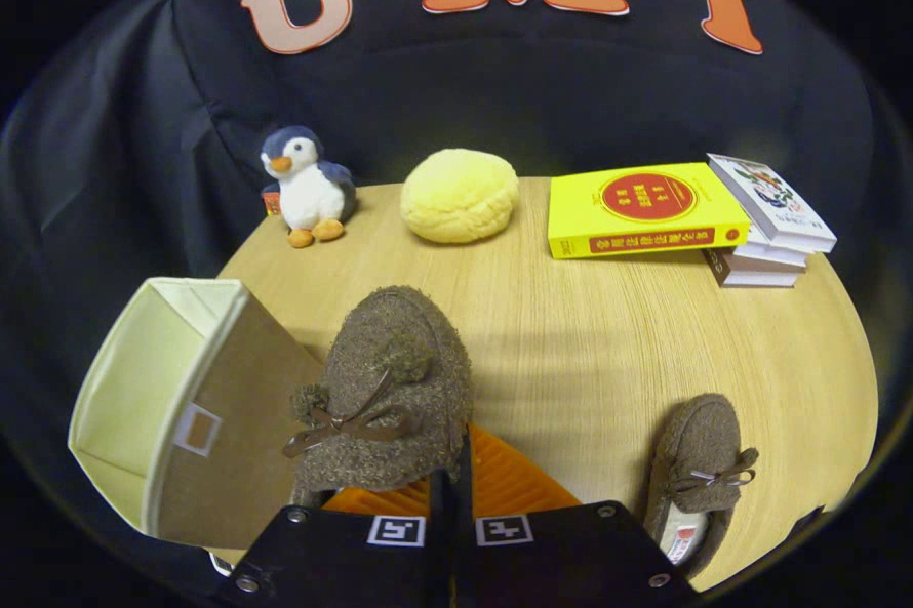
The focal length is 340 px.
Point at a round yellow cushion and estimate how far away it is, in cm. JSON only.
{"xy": [459, 196], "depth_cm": 42.0}
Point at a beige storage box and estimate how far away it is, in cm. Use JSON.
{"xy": [238, 420], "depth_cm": 20.4}
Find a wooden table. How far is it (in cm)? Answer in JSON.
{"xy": [607, 349], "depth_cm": 32.6}
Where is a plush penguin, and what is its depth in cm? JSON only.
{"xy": [305, 185], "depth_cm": 50.1}
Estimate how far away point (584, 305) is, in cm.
37.1
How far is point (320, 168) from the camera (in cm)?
50.2
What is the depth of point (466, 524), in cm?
6.6
